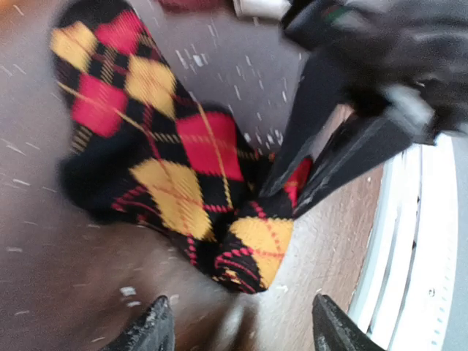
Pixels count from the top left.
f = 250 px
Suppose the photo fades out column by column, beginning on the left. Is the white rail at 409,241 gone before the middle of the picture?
no

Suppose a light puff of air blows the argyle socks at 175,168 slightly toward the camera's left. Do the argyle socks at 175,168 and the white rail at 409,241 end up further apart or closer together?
further apart

